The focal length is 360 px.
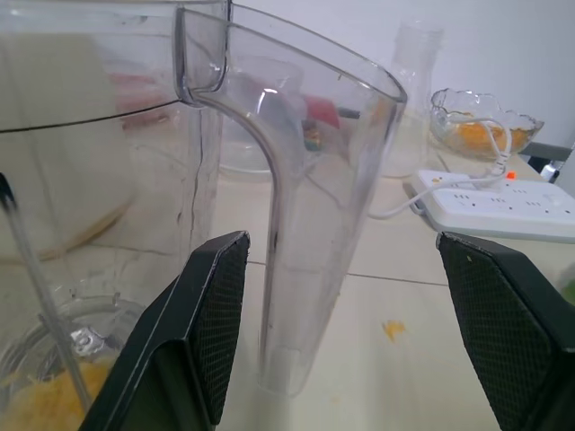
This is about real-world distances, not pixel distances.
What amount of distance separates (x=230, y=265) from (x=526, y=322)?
0.06 m

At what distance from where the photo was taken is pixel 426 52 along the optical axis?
37.7cm

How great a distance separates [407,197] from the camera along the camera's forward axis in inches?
15.00

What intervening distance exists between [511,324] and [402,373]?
16.7 cm

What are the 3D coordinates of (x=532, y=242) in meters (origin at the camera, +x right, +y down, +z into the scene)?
(0.249, 0.028, 0.356)

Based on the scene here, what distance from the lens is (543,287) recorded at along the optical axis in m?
0.07

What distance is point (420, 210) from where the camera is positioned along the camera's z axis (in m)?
0.36

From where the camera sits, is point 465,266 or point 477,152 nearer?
point 465,266

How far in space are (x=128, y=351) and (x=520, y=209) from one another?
420mm

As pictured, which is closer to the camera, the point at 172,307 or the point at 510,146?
the point at 172,307

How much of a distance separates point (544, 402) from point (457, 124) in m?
0.54

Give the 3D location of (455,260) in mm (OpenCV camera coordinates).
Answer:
(43, 12, 89)

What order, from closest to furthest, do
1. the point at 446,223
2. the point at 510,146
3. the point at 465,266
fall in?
1. the point at 465,266
2. the point at 446,223
3. the point at 510,146

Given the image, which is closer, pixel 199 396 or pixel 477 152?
pixel 199 396

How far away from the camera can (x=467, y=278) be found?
0.274ft

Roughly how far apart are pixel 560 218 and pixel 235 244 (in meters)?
0.42

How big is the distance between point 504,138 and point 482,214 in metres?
0.23

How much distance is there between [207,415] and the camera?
0.220 ft

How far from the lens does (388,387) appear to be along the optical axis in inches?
8.00

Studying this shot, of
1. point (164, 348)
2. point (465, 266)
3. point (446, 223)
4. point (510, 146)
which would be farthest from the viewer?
point (510, 146)

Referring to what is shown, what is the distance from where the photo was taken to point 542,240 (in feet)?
1.19

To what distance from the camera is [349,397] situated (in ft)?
0.64

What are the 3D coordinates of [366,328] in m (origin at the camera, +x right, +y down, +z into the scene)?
(0.054, 0.075, 0.237)
